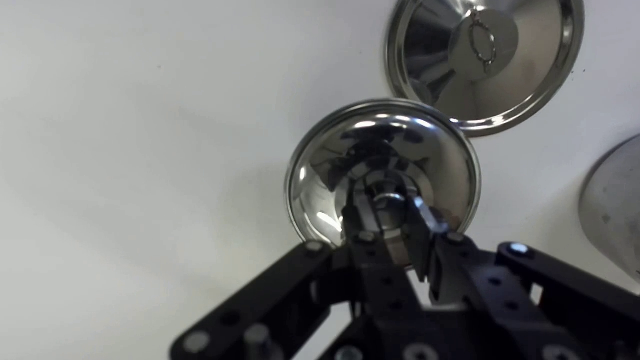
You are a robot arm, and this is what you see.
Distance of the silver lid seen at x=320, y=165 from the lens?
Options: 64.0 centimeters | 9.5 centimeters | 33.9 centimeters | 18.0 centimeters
18.0 centimeters
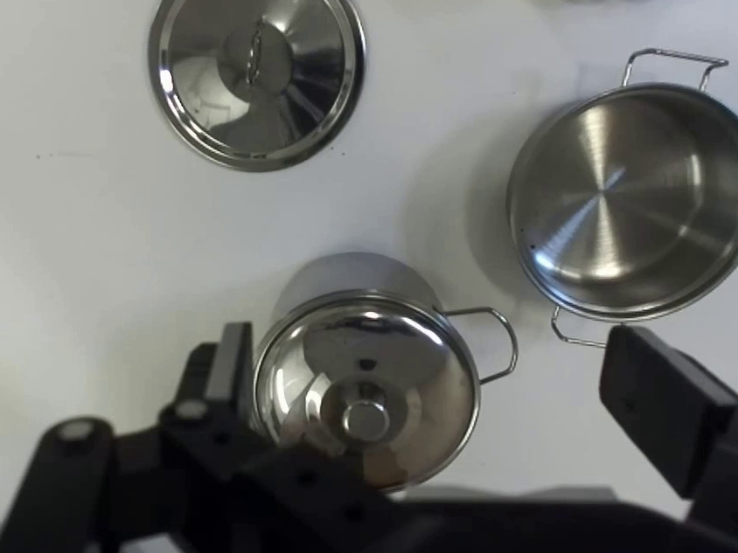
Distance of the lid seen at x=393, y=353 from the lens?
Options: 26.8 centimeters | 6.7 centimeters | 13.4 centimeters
26.8 centimeters
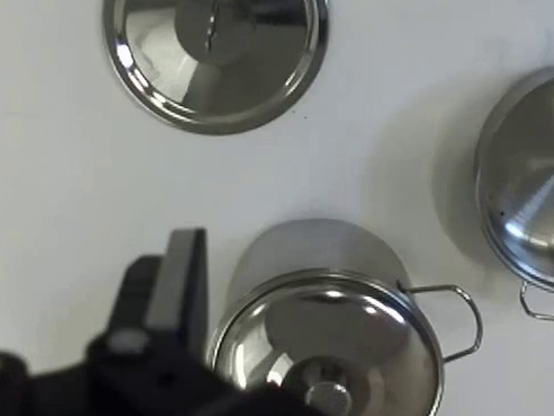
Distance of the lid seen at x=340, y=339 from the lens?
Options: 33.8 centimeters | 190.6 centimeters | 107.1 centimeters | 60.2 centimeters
33.8 centimeters
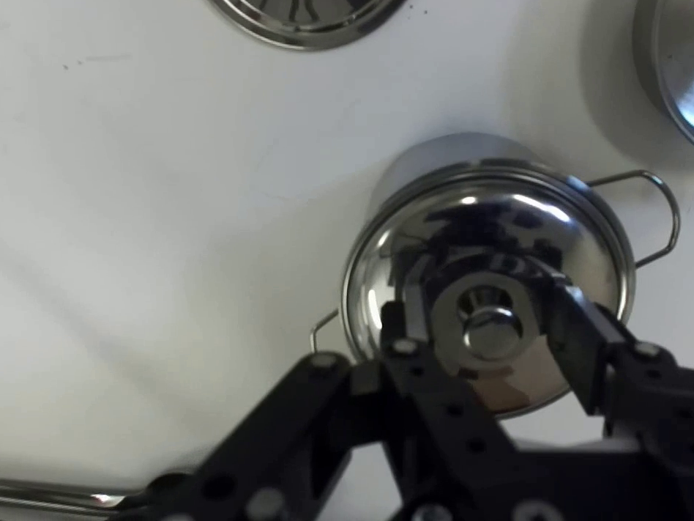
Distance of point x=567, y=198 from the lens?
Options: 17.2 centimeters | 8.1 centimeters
17.2 centimeters
